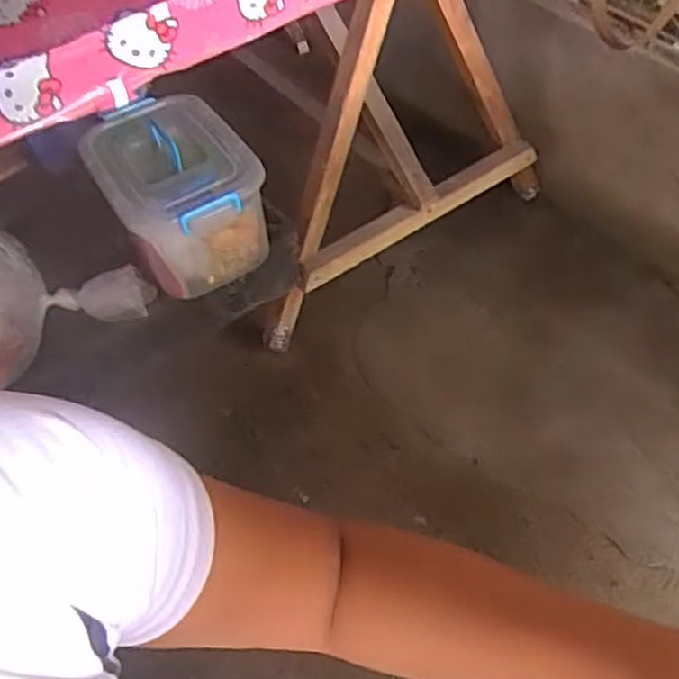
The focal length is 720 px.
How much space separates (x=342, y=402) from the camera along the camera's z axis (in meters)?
1.601

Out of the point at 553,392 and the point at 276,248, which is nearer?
the point at 276,248

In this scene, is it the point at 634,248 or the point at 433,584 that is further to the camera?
the point at 634,248

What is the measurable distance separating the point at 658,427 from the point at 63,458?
1407mm

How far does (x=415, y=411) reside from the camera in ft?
5.041

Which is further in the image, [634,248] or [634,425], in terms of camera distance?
[634,248]

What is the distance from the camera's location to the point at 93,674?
23.5 cm

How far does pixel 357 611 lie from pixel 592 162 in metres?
1.508

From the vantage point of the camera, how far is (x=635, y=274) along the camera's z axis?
1618 millimetres

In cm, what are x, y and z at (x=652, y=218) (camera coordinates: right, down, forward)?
(69.5, -26.9, 158.9)

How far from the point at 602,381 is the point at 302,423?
65.3cm

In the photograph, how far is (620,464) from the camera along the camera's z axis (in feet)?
4.596

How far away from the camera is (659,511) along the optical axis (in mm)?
1331

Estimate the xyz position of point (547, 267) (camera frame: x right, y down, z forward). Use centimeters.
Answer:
(50.1, -17.2, 172.0)

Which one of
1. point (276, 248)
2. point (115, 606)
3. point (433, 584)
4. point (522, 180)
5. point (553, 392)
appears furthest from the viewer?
point (522, 180)

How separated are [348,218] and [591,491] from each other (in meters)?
0.802

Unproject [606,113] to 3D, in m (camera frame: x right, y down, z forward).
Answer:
(0.578, -0.490, 1.548)

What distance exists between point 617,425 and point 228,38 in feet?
3.440

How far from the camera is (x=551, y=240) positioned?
1.731 meters

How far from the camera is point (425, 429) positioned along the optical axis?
1.508 meters

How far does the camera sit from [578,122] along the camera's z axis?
161.8 cm

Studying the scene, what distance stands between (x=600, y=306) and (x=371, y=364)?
1.762ft

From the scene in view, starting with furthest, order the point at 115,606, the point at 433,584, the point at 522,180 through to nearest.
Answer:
the point at 522,180 > the point at 433,584 > the point at 115,606
